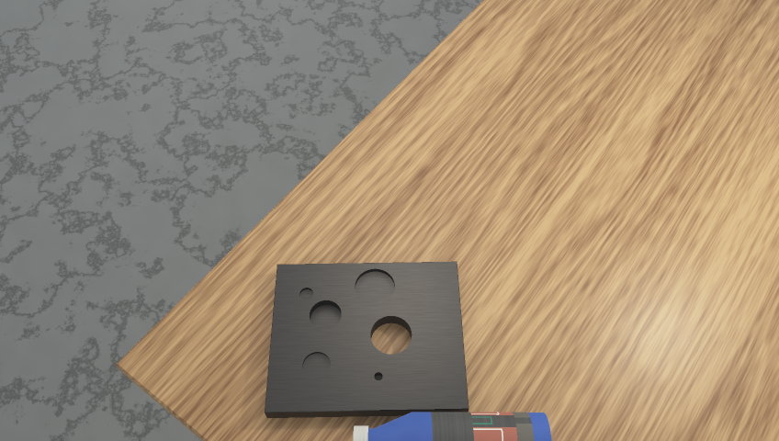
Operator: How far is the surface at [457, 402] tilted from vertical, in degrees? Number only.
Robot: 90
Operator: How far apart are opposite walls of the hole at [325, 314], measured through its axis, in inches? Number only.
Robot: 1.3
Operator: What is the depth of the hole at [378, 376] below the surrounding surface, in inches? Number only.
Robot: 0.3
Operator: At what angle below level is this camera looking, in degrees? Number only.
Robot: 57
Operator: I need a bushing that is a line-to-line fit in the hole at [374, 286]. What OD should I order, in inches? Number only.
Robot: 1.6
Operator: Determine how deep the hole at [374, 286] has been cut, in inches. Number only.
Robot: 0.2
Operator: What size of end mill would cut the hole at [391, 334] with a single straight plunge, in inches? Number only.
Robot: 1.6
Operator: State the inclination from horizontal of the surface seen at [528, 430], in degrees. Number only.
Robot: 10
